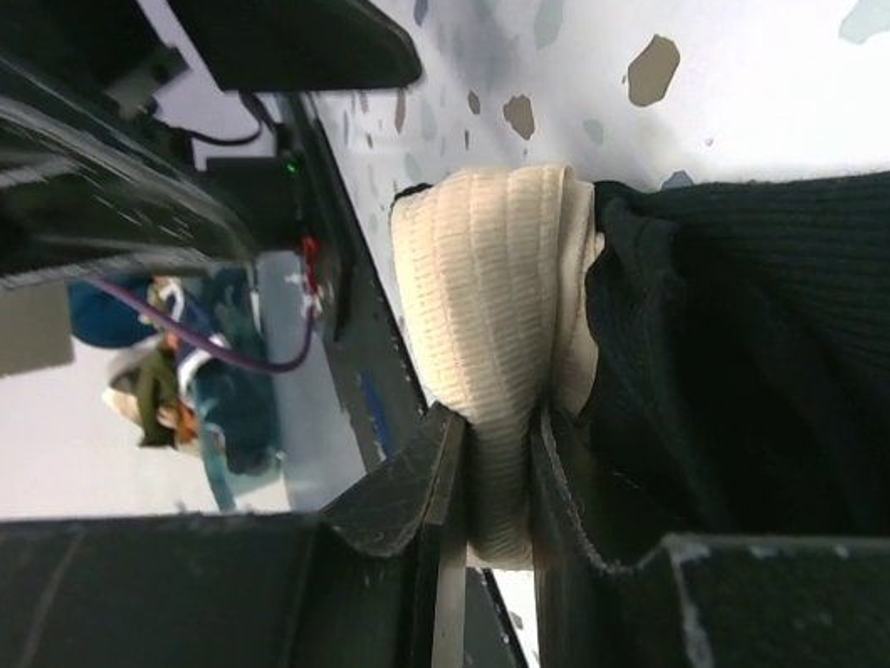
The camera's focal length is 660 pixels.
**Question:** distance gripper fingertips→the white garment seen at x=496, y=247? (in inches)
**Answer:** about 1.7 inches

